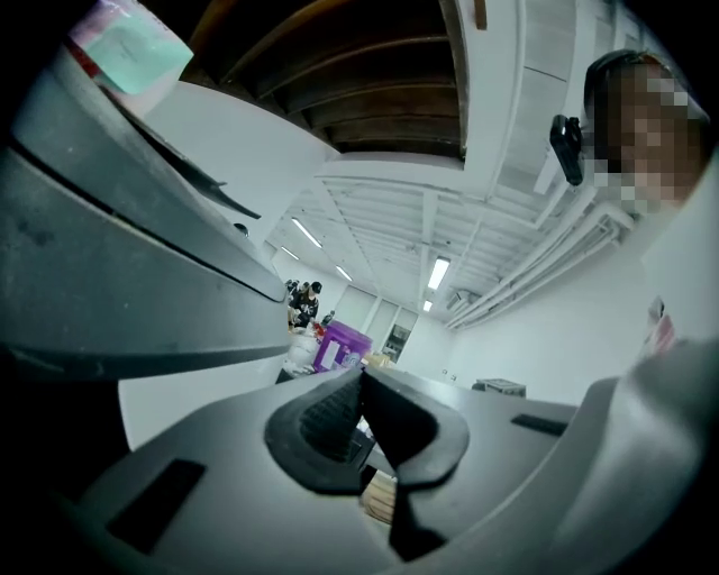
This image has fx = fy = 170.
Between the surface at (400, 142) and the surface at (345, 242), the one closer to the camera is the surface at (400, 142).
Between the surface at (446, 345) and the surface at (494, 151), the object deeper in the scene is the surface at (446, 345).
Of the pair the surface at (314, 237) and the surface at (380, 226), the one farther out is the surface at (314, 237).
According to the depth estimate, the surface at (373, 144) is 136 centimeters from the camera.
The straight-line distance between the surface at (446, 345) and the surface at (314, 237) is 468 centimeters.
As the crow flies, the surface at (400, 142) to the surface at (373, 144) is 28 centimeters.
